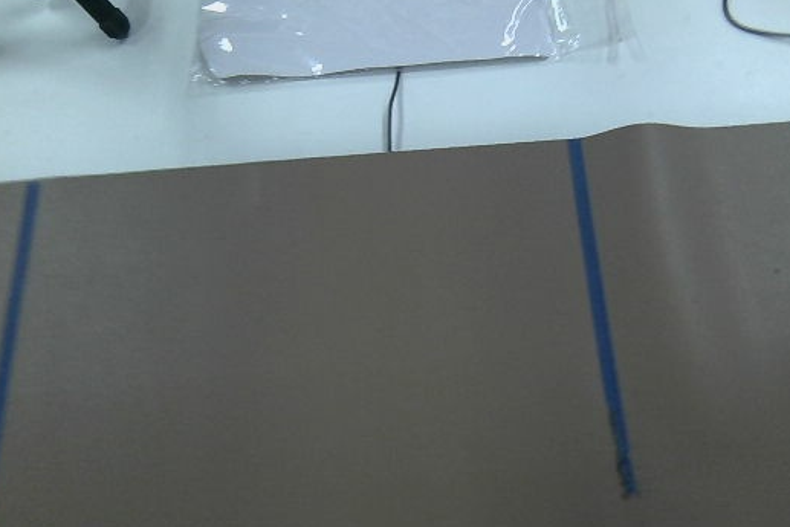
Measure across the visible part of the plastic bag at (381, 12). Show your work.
Actual span ≈ 40.5 cm
Opposite edges: (203, 12), (619, 12)
Span in the image = 619 - 203 = 416 px
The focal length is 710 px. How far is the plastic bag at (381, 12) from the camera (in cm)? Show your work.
Depth = focal length × actual span / span in the image = 710 × 40.5 / 416 = 69.1 cm
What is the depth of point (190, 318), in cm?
48.3
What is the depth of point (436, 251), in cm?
49.0
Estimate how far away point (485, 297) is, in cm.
47.6
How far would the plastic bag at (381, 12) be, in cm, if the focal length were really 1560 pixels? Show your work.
Depth = focal length × actual span / span in the image = 1560 × 40.5 / 416 = 151.9 cm
